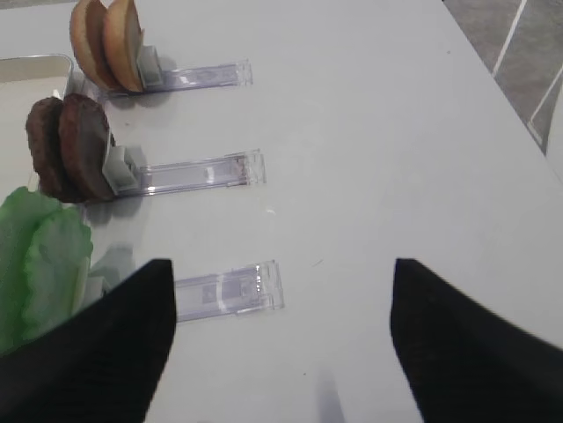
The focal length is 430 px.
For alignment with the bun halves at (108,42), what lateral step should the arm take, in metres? left 0.167 metres
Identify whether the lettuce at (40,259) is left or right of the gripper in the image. left
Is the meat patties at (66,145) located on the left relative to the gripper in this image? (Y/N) Y
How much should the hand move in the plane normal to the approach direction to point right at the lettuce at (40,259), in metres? left 0.140 metres and down 0.057 metres
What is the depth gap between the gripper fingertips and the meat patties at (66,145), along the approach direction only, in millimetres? 214 millimetres
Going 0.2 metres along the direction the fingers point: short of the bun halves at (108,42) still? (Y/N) Y
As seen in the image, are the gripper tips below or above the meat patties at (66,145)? below
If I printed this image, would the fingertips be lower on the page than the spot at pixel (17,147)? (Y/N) Y
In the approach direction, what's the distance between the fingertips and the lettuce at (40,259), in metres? 0.117 metres
